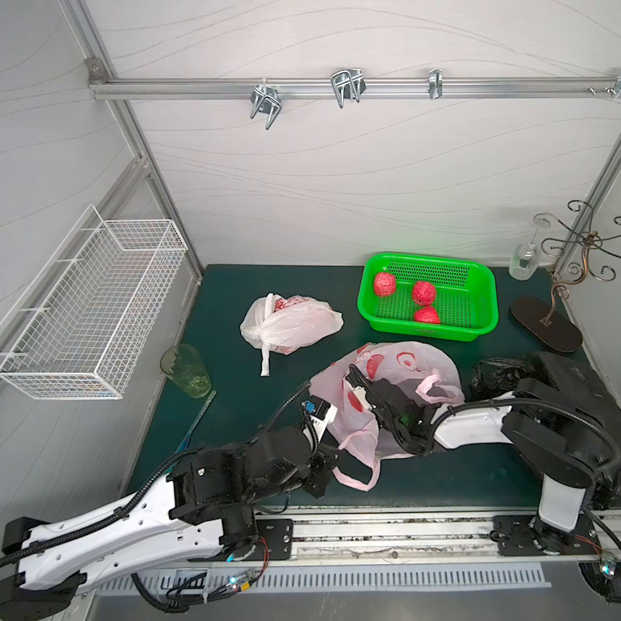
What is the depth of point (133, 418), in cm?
91.8
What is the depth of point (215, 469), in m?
0.498
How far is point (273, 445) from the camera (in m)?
0.504
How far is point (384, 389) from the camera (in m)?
0.720
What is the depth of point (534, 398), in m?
0.516
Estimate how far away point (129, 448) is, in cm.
90.8
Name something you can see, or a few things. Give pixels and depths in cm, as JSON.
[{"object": "white plastic bag", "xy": [285, 326], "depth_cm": 94.8}, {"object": "metal hook stand", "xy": [591, 243], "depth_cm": 85.6}, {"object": "white wire basket", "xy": [116, 277], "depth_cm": 77.9}, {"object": "clear glass bottle", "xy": [525, 262], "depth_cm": 97.2}]
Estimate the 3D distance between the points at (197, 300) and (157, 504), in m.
0.791
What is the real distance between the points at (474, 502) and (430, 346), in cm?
33.9
